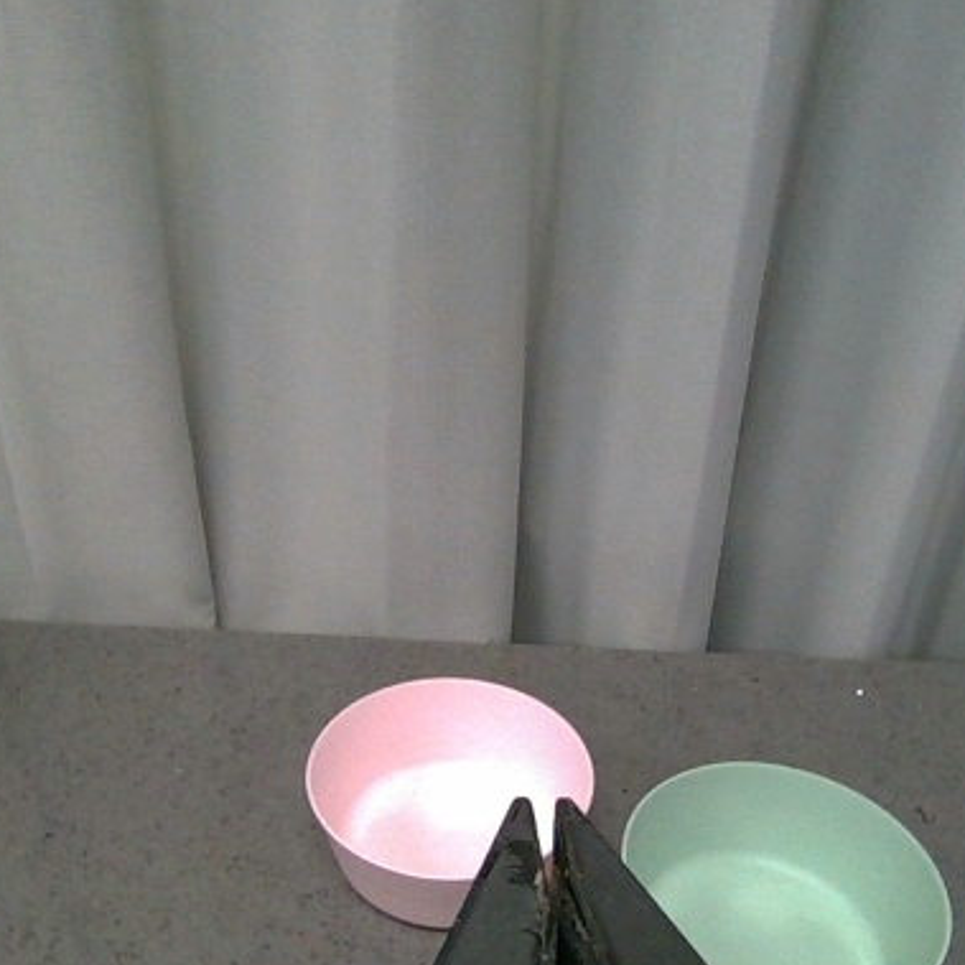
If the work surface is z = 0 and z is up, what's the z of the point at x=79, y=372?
0.16 m

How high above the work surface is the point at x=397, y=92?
0.29 m

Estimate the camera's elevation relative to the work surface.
0.33 m

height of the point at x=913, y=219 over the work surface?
0.23 m

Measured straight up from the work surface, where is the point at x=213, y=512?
0.07 m

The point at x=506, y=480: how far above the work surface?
0.10 m

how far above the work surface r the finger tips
0.26 m

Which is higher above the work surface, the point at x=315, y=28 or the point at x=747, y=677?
The point at x=315, y=28

